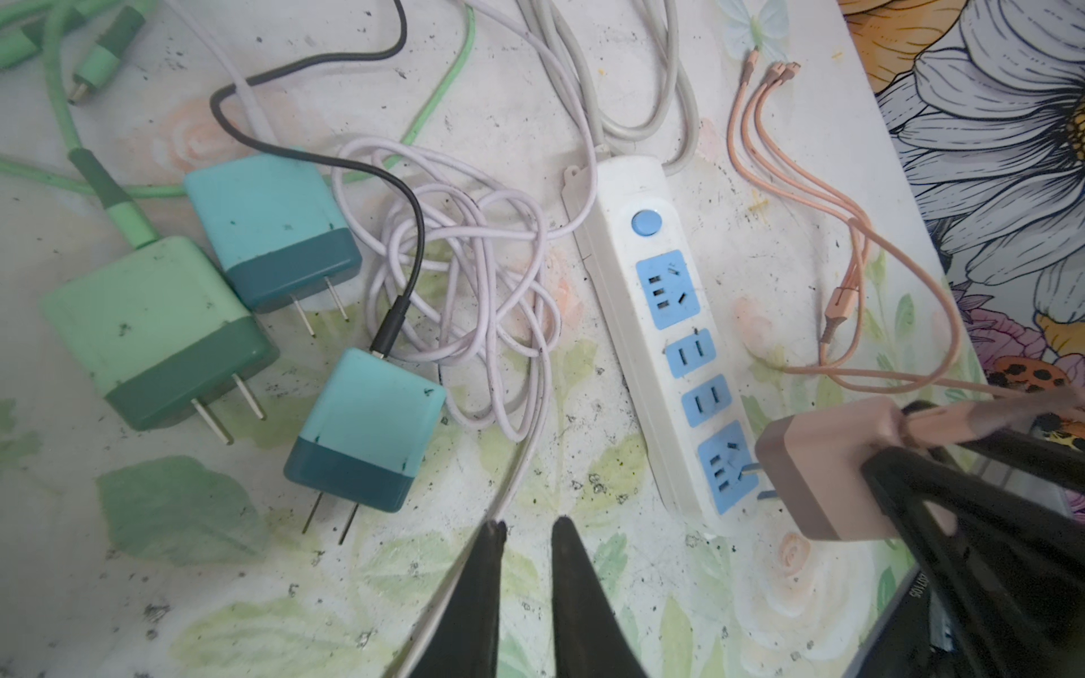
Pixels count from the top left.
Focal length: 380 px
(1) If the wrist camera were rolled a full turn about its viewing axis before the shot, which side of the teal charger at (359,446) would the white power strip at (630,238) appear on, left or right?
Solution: right
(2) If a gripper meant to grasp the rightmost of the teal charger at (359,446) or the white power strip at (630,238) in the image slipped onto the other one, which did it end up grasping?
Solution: the teal charger
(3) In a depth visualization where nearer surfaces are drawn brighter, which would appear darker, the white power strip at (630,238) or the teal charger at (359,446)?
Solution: the white power strip
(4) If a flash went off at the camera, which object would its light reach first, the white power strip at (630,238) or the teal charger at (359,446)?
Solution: the teal charger
